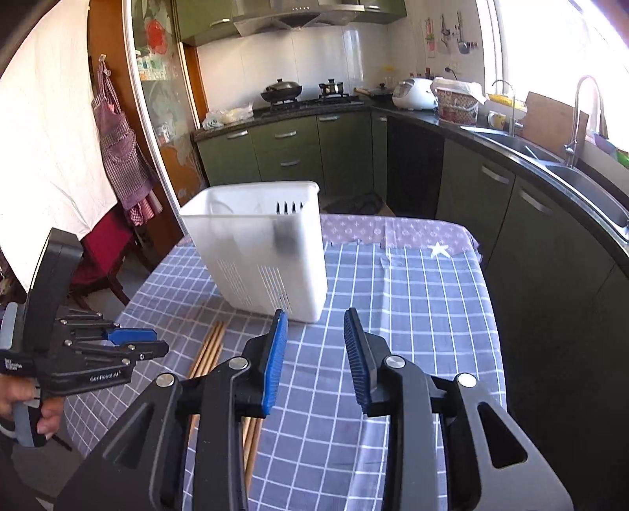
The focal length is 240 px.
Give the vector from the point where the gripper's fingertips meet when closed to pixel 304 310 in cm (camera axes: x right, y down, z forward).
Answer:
(-1.0, 2.3, 14.7)

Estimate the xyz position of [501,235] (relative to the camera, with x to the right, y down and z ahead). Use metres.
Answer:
(0.629, -0.079, 0.622)

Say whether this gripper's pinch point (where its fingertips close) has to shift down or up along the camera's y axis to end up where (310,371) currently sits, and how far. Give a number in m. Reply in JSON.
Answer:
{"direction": "down", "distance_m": 0.086}

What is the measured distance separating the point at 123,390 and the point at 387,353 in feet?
1.187

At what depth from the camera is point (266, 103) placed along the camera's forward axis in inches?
70.60

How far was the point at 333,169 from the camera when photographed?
1.780 meters

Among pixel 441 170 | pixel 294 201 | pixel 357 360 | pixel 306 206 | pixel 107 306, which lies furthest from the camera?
pixel 107 306

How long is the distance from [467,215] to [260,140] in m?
1.395

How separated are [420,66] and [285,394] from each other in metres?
2.138

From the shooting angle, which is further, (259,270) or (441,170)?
(441,170)

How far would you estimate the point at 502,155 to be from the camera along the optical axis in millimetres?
517

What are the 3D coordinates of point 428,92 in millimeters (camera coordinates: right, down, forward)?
(676, -970, 1042)

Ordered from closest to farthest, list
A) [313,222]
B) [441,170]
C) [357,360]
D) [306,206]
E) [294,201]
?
[357,360]
[306,206]
[313,222]
[294,201]
[441,170]

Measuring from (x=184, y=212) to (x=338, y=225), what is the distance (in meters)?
0.285

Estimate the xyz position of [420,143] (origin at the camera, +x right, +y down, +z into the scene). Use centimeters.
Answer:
(53.0, -57.2, 100.9)

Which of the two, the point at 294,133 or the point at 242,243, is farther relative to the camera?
the point at 294,133

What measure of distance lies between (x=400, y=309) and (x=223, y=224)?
230 millimetres

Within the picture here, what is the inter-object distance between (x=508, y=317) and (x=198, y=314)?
2.985ft

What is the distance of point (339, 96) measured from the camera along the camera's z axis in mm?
1622

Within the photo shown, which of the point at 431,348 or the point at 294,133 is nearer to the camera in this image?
the point at 431,348

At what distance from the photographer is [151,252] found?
5.063 feet

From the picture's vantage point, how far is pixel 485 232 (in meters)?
0.708

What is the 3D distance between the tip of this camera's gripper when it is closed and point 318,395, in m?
0.140

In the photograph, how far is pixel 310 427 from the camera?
19.6cm

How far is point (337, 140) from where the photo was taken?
161.9cm

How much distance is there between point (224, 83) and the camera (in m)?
1.600

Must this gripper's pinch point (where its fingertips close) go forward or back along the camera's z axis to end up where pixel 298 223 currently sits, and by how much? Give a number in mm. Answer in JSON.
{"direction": "forward", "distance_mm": 65}
